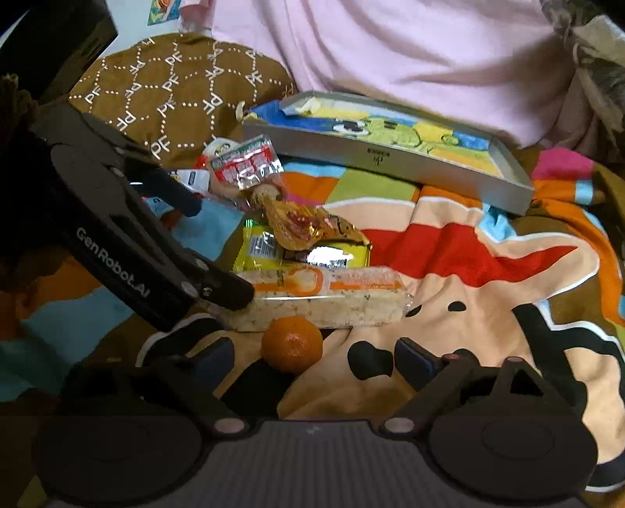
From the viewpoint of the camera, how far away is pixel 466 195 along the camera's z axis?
0.908 feet

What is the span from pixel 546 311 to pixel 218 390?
0.716ft

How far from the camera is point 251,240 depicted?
0.23 meters

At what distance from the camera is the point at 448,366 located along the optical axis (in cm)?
8.4

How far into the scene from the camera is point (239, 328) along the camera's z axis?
188 mm

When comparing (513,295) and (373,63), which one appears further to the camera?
(373,63)

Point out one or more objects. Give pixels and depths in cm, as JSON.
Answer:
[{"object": "cartoon blanket", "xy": [449, 250], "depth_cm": 22.7}, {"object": "grey tray", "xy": [390, 160], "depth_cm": 28.1}, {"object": "rice cracker pack", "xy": [324, 301], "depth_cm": 18.4}, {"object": "mandarin", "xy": [292, 344], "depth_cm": 16.4}, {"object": "yellow packet", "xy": [263, 247], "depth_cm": 23.0}]

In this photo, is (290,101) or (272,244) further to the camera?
(290,101)

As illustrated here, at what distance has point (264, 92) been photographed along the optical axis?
40.7 cm

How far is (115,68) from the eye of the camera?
0.32 m

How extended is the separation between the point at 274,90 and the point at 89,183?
438 millimetres

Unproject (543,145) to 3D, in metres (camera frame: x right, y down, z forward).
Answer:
(0.414, -0.230, 0.364)

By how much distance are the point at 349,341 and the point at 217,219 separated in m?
0.18

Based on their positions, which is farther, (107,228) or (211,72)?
(211,72)

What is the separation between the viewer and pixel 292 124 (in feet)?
1.30

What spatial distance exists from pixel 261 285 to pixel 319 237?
0.07 meters

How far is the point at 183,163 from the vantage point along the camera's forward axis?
1.108 ft

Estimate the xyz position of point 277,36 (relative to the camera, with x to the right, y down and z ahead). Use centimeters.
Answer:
(-7.5, -46.4, 42.8)
